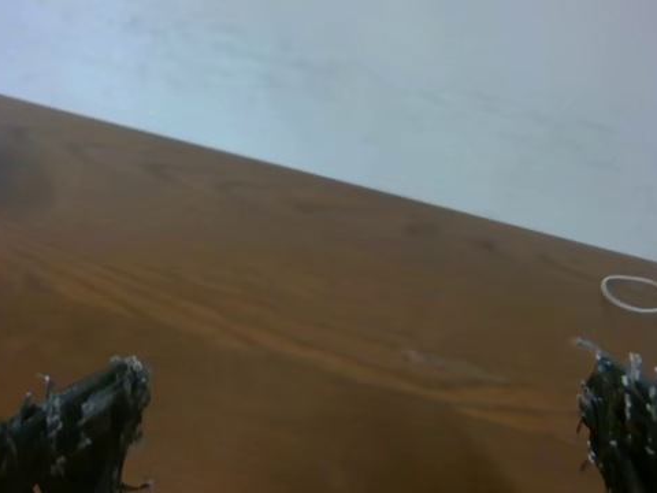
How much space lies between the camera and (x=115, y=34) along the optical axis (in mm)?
614

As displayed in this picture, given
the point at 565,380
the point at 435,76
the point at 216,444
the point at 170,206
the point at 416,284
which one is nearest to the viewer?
the point at 216,444

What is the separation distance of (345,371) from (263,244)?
180mm

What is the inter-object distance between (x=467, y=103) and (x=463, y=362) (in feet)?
1.114

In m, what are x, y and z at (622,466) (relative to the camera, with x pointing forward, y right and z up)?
(0.080, 0.055, -0.041)

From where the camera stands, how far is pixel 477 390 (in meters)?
0.333

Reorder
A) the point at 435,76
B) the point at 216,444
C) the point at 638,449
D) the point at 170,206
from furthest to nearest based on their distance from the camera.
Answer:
1. the point at 435,76
2. the point at 170,206
3. the point at 216,444
4. the point at 638,449

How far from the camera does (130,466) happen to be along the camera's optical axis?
0.250 m

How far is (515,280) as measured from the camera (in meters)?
0.478

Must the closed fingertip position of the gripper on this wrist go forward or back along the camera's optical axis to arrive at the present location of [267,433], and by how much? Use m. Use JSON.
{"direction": "forward", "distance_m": 0.184}

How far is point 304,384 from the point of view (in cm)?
31.6

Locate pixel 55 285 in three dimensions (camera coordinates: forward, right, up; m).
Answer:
(0.365, -0.217, -0.031)

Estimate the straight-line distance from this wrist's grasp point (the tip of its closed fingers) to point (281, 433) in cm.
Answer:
20.5

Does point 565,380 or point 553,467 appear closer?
point 553,467

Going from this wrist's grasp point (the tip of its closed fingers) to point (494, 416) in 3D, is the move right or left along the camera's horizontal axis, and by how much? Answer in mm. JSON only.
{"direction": "right", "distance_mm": 115}

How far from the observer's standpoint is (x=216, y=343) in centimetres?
33.8

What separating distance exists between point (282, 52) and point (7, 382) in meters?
0.460

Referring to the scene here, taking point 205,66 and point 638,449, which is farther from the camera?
point 205,66

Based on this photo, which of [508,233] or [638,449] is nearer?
[638,449]

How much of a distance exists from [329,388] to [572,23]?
476mm

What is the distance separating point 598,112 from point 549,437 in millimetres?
404

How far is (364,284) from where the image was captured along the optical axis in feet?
1.411

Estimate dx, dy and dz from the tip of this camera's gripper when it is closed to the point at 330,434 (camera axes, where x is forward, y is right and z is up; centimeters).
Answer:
(19.0, -0.3, -8.6)

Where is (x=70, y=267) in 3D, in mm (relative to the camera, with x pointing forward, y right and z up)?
(385, -217, -18)

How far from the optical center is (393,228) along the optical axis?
0.538 meters

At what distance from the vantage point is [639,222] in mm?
561

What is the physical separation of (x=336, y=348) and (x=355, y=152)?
1.103 feet
